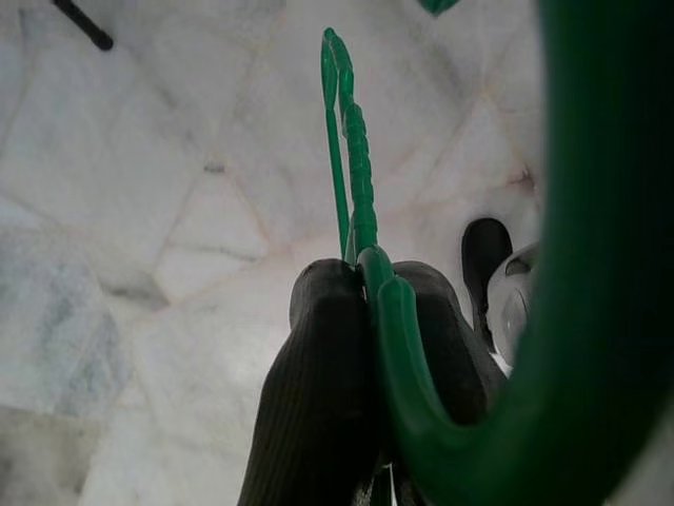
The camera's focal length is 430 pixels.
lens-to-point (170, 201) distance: 26 in.
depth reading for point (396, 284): 3 in.
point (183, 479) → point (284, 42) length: 28 in.
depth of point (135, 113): 26 in.
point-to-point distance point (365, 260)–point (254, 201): 23 in.
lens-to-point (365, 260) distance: 4 in.
